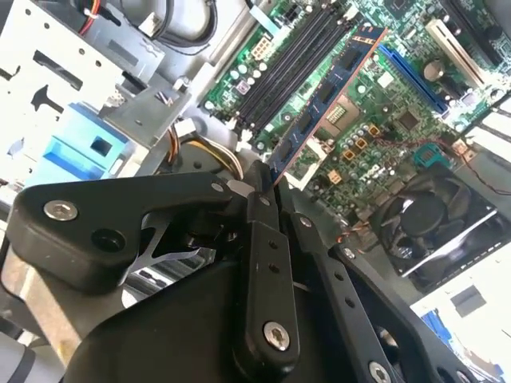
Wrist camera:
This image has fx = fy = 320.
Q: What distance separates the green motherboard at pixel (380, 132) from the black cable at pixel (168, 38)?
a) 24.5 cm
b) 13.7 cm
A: a
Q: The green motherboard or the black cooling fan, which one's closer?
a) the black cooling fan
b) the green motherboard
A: a
